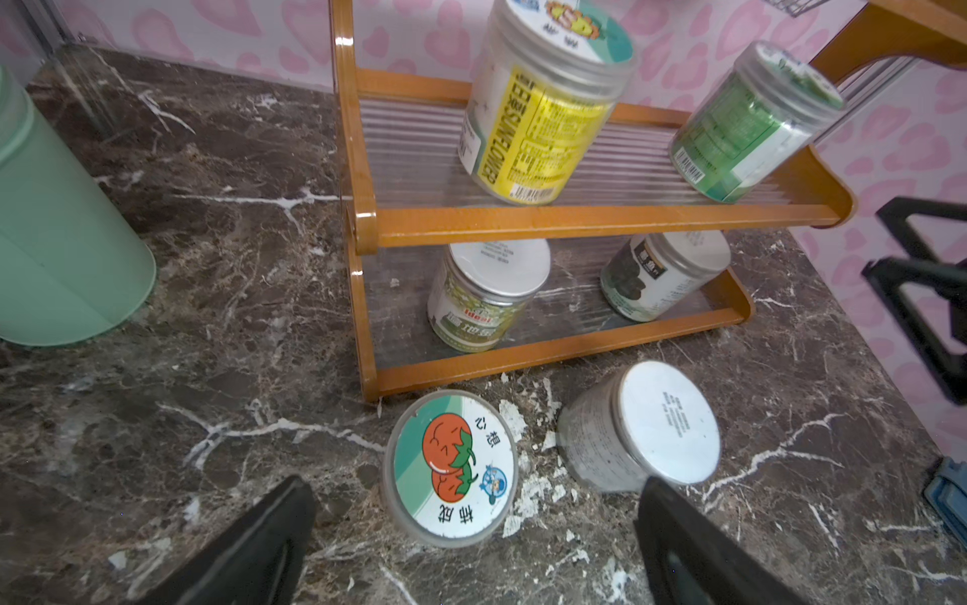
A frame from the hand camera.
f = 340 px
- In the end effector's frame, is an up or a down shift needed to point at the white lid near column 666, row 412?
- Down
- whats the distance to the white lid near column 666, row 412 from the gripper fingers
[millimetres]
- 211 millimetres
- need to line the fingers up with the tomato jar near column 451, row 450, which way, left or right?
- Left
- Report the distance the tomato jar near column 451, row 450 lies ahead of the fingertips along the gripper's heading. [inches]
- 3.3 inches
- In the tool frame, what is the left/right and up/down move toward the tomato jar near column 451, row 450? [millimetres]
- Left 13 millimetres, down 82 millimetres
